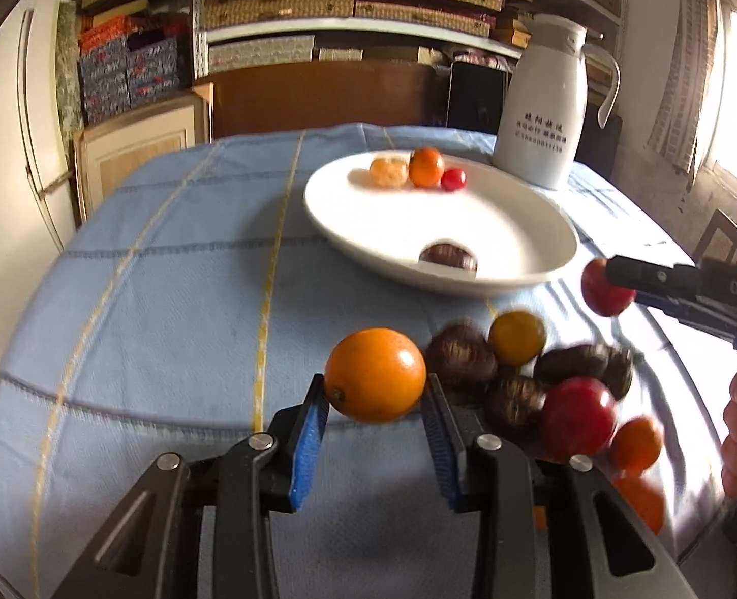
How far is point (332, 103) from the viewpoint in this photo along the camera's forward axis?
97.0 centimetres

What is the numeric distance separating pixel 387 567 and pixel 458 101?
1.253 metres

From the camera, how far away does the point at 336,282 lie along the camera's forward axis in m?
0.226

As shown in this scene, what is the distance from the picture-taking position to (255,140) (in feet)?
1.622

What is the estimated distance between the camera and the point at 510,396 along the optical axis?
14.1 cm

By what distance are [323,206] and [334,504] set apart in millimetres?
225

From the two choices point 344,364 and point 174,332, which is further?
point 174,332

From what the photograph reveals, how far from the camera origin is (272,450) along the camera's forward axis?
0.070m

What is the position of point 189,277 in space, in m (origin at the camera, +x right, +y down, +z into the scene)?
(-0.144, -0.018, 0.222)

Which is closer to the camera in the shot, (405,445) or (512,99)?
(405,445)

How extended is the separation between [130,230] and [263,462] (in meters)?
0.337

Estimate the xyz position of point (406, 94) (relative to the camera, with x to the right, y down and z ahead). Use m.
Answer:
(0.138, -0.771, 0.987)

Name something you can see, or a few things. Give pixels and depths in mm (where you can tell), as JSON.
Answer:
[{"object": "cherry tomato", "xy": [453, 180], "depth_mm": 328}, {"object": "white thermos jug", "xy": [543, 104], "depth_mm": 341}, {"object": "peeled mandarin", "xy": [389, 172], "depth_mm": 312}, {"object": "orange kumquat", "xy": [375, 374], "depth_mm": 98}, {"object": "blue checked cloth", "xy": [174, 287], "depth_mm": 213}, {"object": "brown water chestnut", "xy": [449, 256]}]

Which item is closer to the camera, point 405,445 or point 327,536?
point 327,536

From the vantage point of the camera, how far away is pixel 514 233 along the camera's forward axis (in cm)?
28.5

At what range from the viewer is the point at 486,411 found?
0.147 meters

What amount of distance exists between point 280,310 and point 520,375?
0.154 meters

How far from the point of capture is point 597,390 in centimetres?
10.7
